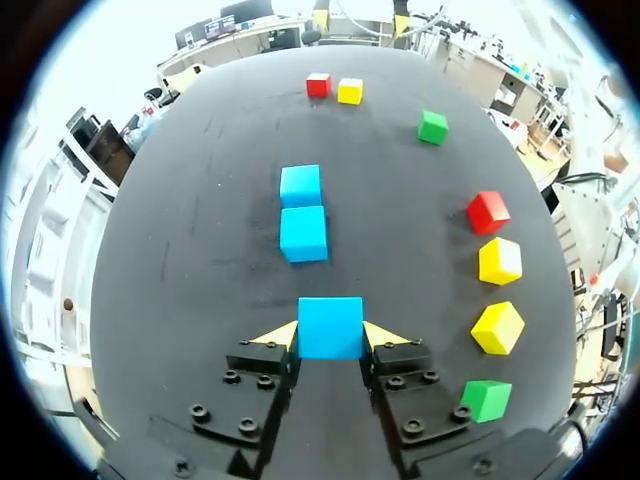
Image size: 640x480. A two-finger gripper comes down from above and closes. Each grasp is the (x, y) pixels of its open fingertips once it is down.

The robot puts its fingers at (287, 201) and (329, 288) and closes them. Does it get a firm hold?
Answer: Yes

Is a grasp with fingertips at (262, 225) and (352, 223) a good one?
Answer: Yes

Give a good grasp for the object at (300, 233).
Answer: [[273, 242], [341, 239]]

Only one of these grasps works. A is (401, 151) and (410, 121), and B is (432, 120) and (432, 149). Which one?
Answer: B

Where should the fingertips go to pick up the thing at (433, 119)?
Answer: [[409, 126], [448, 139]]

